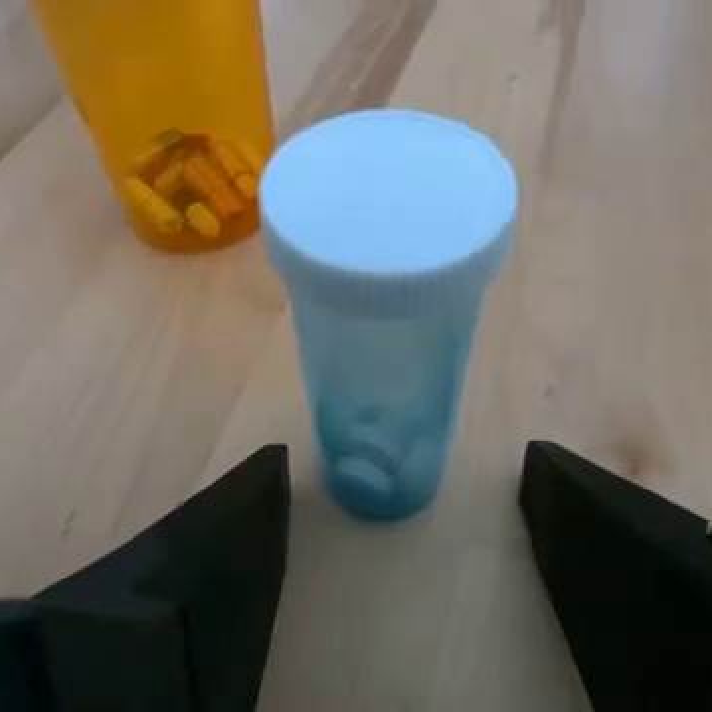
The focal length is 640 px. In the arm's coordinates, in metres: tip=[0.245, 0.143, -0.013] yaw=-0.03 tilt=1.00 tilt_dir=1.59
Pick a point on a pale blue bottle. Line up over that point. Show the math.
Pale blue bottle: at (384, 307)
Where the gripper would land: (406, 468)
Gap right in the picture ≈ -0.004 m
Gap up in the picture ≈ -0.010 m, after correcting for the viewing angle (in raw pixels, the point is above the landing spot)
Picture right, in the arm's axes = (cos(yaw), sin(yaw)) = (cos(-0.03), sin(-0.03)) = (1.000, -0.030)
Picture up, in the arm's axes = (-sin(yaw), cos(yaw)) = (0.030, 1.000)
Move = gap right × picture right + gap up × picture up = -0.004 × (1.000, -0.030) + (-0.010) × (0.030, 1.000) = (-0.004, -0.010) m
Goal = tip + move = (0.245, 0.143) + (-0.004, -0.010) = (0.241, 0.133) m
Length of the move = √((-0.004)² + (-0.010)²) = 0.011 m
Lined up already (within 0.02 m)? 0.011 < 0.02, so yes
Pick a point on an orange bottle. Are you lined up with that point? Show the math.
Orange bottle: at (155, 109)
Where the gripper would land: (406, 468)
Gap right in the picture ≈ -0.044 m
Gap up in the picture ≈ 0.058 m
Picture right, in the arm's axes = (cos(yaw), sin(yaw)) = (cos(-0.03), sin(-0.03)) = (1.000, -0.030)
Picture up, in the arm's axes = (-sin(yaw), cos(yaw)) = (0.030, 1.000)
Move = gap right × picture right + gap up × picture up = -0.044 × (1.000, -0.030) + 0.058 × (0.030, 1.000) = (-0.042, 0.059) m
Goal = tip + move = (0.245, 0.143) + (-0.042, 0.059) = (0.203, 0.202) m
Length of the move = √((-0.042)² + 0.059²) = 0.072 m
Lined up (within 0.02 m)? 0.072 ≥ 0.02, so no
